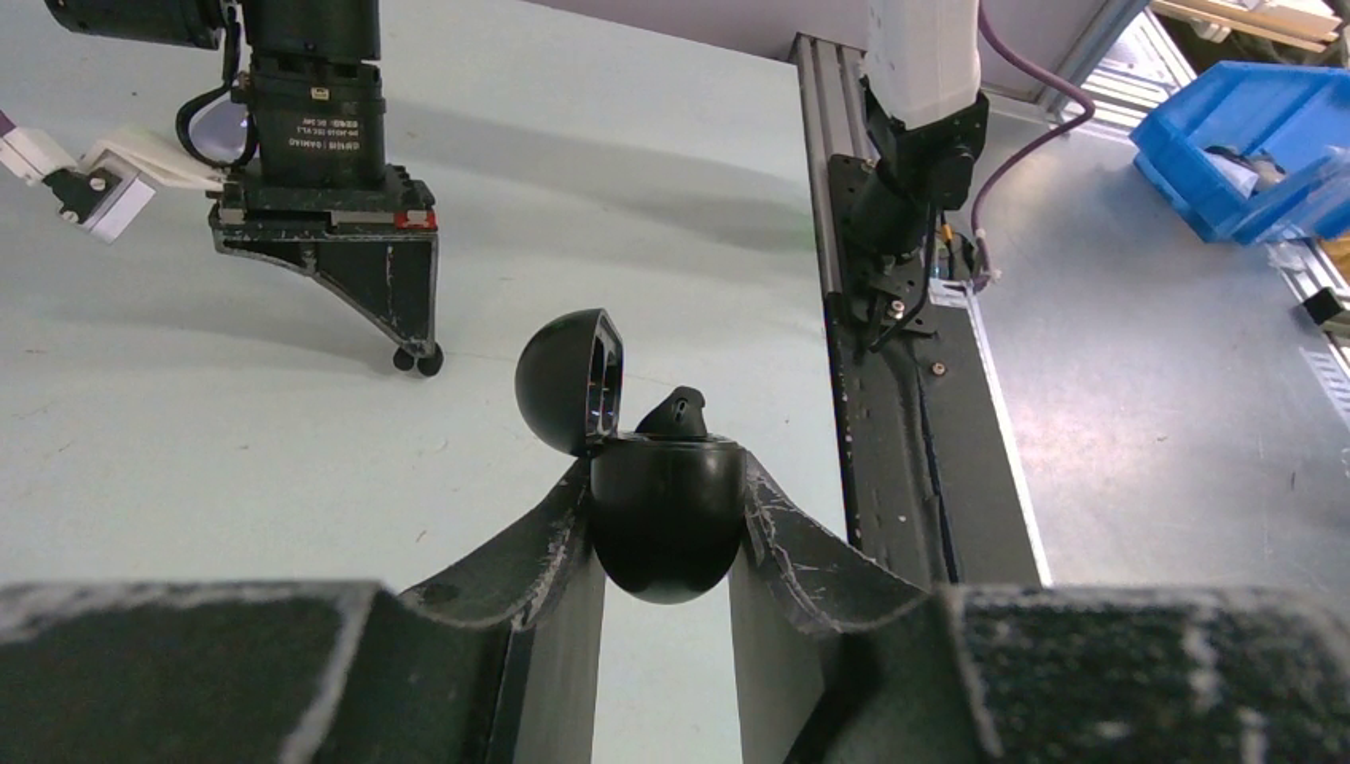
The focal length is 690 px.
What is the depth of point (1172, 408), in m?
0.539
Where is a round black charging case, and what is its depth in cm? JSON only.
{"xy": [666, 527], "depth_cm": 11.2}
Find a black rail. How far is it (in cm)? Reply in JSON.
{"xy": [892, 400], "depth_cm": 47.9}
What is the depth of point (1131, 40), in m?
0.947
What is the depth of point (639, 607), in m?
0.365
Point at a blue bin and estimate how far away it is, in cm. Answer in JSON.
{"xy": [1258, 144], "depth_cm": 78.1}
